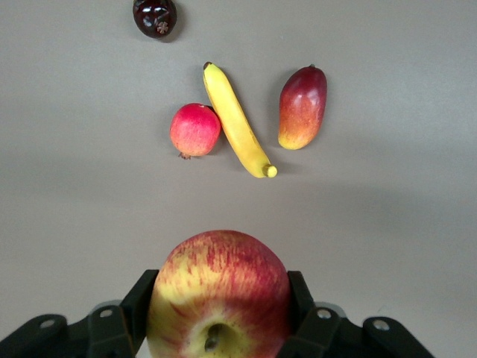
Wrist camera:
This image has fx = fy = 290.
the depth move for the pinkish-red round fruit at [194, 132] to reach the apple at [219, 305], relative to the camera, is closer
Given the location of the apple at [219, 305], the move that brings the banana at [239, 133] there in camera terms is 0.7 centimeters left, 12.7 centimeters down and 31.4 centimeters back.
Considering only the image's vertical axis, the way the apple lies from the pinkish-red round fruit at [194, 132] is down.
